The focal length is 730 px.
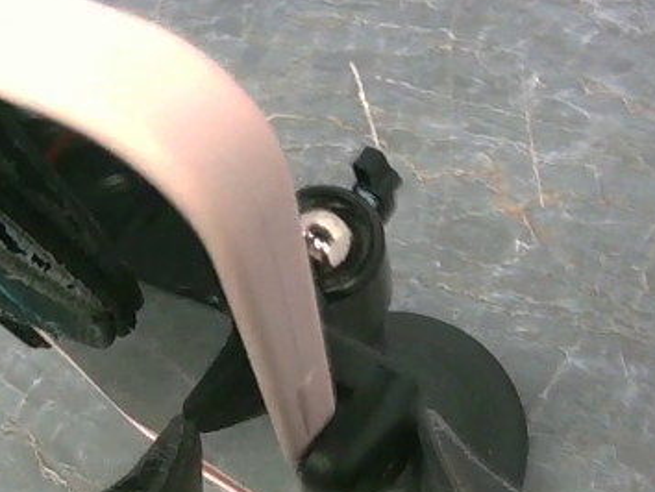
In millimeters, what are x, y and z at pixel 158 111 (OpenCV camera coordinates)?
(-13, -10, 57)

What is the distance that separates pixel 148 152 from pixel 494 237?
30.2cm

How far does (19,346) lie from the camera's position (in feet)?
1.195

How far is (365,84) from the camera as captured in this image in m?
0.415

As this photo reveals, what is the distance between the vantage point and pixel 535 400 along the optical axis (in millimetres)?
298

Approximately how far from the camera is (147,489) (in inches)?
3.85

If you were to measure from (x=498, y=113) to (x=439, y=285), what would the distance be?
0.345 ft

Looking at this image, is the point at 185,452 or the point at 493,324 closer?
the point at 185,452

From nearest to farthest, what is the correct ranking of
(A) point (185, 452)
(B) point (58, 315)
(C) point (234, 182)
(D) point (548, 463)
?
1. (C) point (234, 182)
2. (B) point (58, 315)
3. (A) point (185, 452)
4. (D) point (548, 463)

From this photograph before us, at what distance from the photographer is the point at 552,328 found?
0.314 metres

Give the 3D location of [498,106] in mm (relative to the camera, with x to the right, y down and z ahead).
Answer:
(89, -72, 387)

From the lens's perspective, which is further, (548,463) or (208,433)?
(548,463)

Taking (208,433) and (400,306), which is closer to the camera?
(208,433)

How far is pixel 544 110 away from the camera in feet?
1.246

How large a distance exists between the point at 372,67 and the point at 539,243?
0.147 m

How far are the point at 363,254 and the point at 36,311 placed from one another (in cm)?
6.7

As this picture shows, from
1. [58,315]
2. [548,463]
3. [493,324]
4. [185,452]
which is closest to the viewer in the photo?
[58,315]

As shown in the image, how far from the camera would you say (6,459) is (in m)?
0.331

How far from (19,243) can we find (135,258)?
1.5cm

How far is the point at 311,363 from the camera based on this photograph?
97 mm

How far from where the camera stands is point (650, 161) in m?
0.350

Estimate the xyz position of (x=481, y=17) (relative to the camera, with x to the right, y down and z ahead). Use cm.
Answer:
(8.7, -12.8, 42.5)
